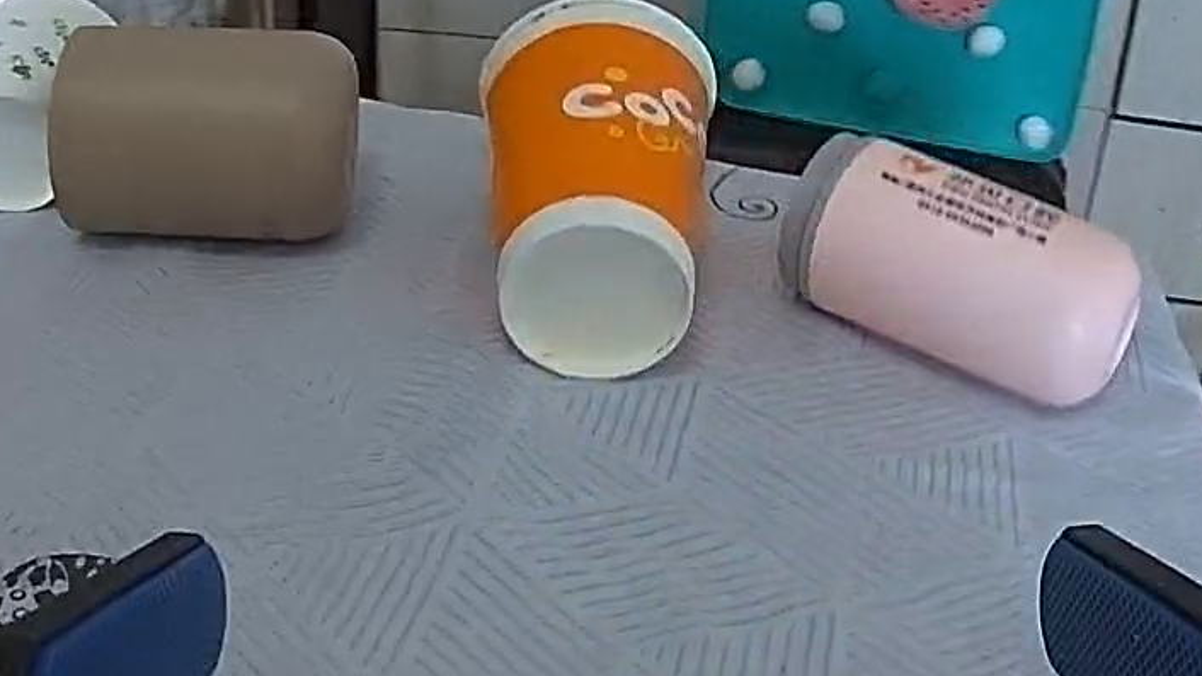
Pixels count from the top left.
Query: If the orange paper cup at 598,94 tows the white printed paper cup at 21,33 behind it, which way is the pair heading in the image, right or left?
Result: right
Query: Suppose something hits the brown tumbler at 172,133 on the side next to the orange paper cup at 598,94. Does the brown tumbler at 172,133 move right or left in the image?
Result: left
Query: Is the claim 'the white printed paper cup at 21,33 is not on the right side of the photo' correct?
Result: yes
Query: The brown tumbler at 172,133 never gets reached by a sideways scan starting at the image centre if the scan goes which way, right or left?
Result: right
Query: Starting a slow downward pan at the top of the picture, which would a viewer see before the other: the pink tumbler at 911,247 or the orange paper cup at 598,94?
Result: the orange paper cup
